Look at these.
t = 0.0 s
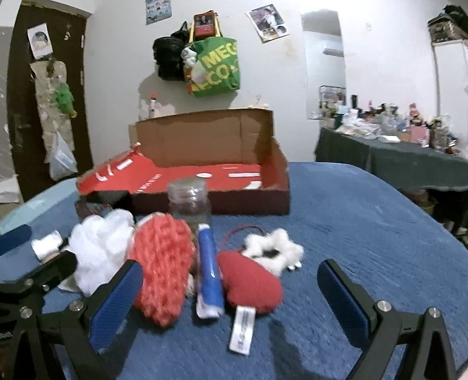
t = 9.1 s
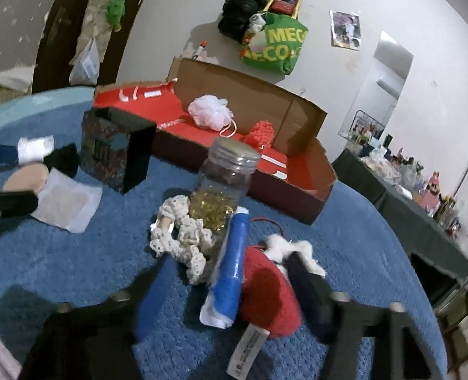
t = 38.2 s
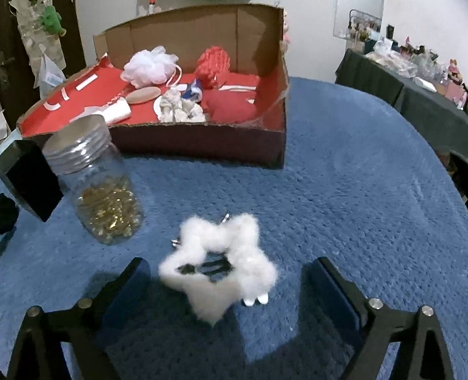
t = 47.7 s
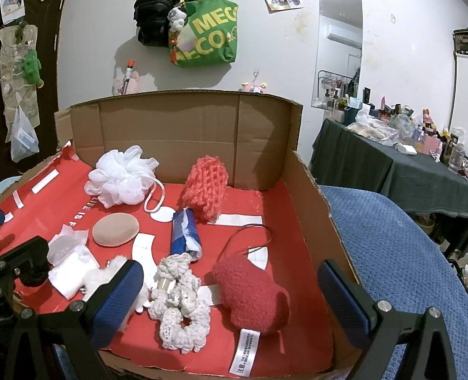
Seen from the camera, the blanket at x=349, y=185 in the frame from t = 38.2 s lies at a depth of 160 millimetres.
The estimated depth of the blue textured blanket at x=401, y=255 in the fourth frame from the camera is 201 millimetres.
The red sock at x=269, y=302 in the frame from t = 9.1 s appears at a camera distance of 111 millimetres.
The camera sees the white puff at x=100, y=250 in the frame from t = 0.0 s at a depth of 145 millimetres.
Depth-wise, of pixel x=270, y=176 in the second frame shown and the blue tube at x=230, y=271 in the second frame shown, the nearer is the blue tube at x=230, y=271 in the second frame shown.
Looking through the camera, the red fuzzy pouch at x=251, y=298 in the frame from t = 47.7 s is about 126 millimetres away.
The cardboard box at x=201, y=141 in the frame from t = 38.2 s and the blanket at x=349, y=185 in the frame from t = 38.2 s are 127 millimetres apart.
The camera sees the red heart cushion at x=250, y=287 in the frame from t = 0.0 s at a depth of 140 millimetres.
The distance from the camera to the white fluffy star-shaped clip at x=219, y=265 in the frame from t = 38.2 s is 111 millimetres.
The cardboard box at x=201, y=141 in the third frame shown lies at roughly 158 millimetres from the camera.
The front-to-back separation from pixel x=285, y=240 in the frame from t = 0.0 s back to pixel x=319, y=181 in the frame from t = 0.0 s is 200 millimetres.
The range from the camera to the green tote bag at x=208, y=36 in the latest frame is 794 millimetres.
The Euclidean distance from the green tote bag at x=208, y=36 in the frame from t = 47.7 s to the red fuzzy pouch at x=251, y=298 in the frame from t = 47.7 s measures 1046 millimetres.
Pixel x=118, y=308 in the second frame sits 58 millimetres from the camera.
